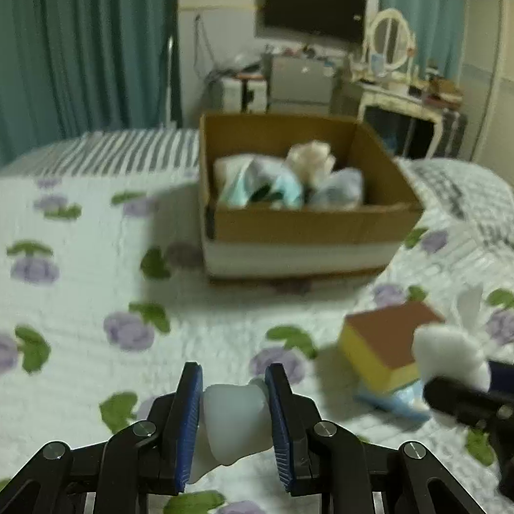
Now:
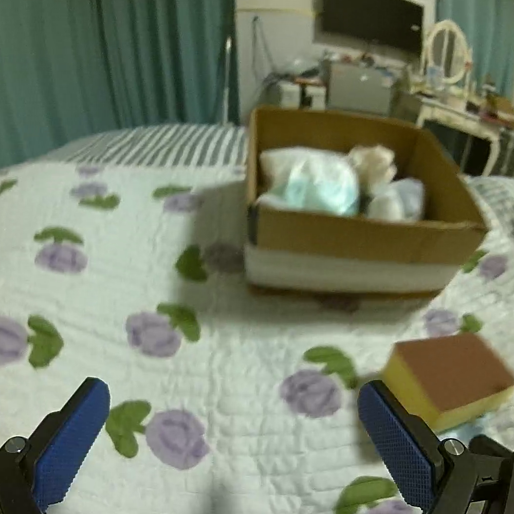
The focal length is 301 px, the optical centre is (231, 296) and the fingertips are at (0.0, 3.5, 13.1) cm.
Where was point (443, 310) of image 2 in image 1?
[390, 283]
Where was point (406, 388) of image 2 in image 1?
[358, 353]
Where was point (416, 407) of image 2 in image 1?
[370, 369]
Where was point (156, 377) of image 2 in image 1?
[137, 370]
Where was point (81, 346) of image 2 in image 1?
[66, 350]
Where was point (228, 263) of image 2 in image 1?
[188, 259]
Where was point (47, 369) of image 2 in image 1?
[40, 374]
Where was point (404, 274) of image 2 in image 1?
[349, 255]
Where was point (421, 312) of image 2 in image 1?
[369, 287]
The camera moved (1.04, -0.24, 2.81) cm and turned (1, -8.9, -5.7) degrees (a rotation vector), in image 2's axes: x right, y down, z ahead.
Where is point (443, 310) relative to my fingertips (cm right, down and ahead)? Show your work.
Same point in image 1: (390, 283)
Lens distortion: too large to triangulate
Depth by eye: about 26.3 cm
Right of the camera: about 22.7 cm
Down from the camera: about 1.5 cm
Offset = (right, down, depth) - fingertips = (22.7, 1.5, 26.3) - (0.0, 3.5, 13.1) = (22.7, -2.0, 13.2) cm
Between the fingers? no
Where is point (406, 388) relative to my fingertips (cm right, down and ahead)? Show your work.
Same point in image 1: (358, 353)
Lens distortion: too large to triangulate
Depth by eye: about 16.9 cm
Right of the camera: about 11.7 cm
Down from the camera: about 6.1 cm
Offset = (right, down, depth) - fingertips = (11.7, 6.1, 16.9) - (0.0, 3.5, 13.1) = (11.7, 2.6, 3.8) cm
Between the fingers? no
